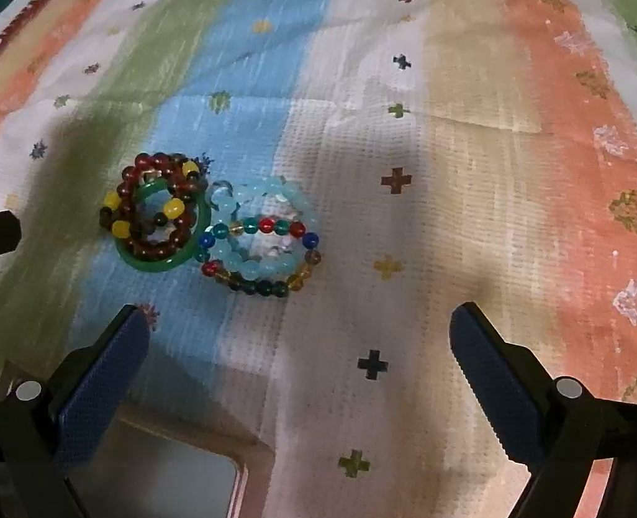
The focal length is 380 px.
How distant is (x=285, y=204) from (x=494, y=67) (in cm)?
21.6

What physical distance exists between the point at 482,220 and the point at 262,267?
140mm

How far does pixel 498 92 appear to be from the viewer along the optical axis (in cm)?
26.2

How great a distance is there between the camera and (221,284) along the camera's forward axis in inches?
9.02

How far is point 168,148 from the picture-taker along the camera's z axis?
0.27m

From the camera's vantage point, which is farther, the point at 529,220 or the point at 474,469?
the point at 529,220

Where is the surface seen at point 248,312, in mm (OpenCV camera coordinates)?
(-41, 32, 221)

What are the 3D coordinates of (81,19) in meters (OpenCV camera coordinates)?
(-0.329, -0.318, 0.374)

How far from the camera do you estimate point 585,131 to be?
0.24 meters

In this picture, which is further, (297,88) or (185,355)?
(297,88)

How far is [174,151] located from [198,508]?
0.802 feet

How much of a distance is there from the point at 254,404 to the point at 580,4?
0.55m

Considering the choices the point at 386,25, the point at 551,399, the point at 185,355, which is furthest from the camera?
the point at 386,25

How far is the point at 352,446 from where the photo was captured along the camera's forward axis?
186 millimetres

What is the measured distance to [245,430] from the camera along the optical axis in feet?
0.65

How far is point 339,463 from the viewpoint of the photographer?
18.3 centimetres

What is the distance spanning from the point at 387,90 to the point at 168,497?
0.967 feet

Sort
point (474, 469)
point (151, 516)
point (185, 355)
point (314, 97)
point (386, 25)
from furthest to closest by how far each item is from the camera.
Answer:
point (386, 25) → point (314, 97) → point (185, 355) → point (474, 469) → point (151, 516)

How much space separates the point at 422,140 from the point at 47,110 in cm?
36.6

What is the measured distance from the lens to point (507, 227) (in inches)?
8.80

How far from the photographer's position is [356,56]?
28.2 cm

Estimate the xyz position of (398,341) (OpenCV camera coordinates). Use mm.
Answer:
(43, 46, 204)

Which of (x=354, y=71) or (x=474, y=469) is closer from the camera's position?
(x=474, y=469)
